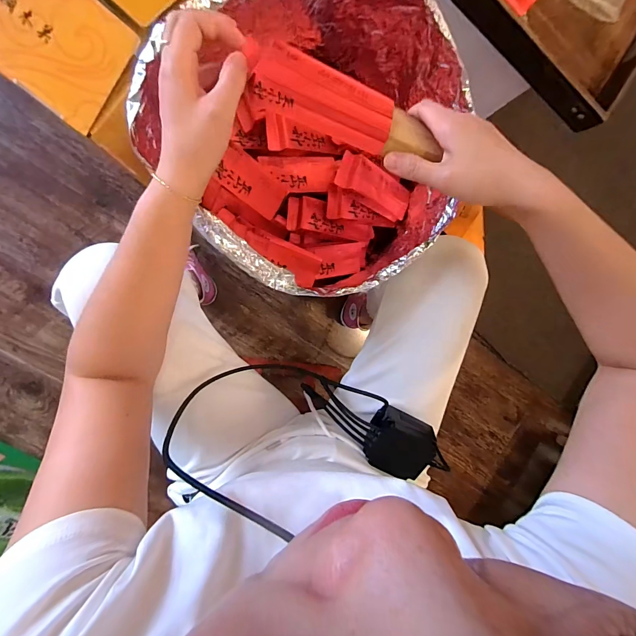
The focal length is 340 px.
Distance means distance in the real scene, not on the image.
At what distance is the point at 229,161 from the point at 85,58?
22.3 centimetres

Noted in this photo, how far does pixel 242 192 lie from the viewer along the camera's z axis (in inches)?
19.44

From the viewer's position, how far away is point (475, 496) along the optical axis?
108.1cm

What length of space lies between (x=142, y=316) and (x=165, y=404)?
12.9cm

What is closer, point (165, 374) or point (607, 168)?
point (165, 374)

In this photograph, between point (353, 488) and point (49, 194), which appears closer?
point (353, 488)

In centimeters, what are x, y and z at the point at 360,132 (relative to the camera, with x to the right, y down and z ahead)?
(3.6, -16.1, 29.1)

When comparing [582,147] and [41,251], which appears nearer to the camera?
[41,251]

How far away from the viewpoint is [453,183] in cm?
28.1

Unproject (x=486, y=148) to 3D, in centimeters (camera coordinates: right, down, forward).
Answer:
(14.1, -14.1, 27.9)

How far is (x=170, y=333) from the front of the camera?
1.310ft

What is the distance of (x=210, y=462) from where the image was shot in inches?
17.88

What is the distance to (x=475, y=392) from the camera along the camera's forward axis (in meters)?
1.025

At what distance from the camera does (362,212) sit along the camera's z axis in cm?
53.5

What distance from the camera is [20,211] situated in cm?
71.4

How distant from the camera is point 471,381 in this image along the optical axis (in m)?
1.019

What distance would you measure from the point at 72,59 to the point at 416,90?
1.501 feet

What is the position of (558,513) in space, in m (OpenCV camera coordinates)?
(0.169, 0.138, 0.237)

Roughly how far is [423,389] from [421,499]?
21.7cm

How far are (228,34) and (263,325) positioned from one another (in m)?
0.641

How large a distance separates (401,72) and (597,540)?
1.790 ft

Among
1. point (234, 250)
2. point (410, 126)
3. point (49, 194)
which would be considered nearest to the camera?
point (410, 126)

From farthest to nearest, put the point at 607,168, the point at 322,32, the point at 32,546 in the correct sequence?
the point at 607,168, the point at 322,32, the point at 32,546
